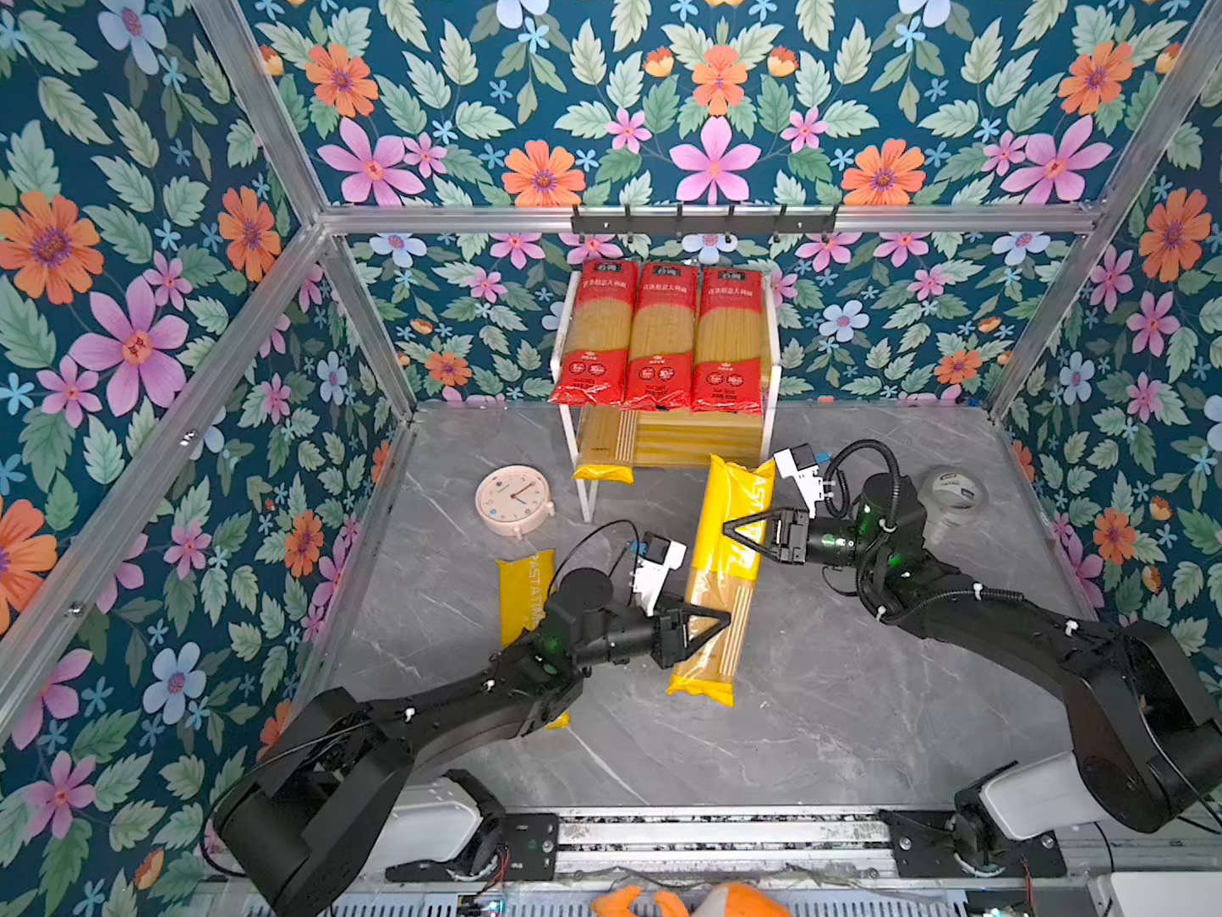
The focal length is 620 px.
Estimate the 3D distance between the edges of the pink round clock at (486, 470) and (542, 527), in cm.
15.0
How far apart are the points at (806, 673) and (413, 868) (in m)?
0.560
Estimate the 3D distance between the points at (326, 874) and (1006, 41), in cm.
110.2
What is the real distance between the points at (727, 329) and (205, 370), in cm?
63.4
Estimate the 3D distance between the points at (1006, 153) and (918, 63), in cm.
20.2
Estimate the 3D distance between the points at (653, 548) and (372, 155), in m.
0.694
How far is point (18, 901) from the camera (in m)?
0.538
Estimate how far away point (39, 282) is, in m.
0.559
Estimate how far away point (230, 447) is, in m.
0.803
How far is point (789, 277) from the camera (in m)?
1.053
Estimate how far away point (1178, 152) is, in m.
0.832
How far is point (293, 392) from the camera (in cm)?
93.6
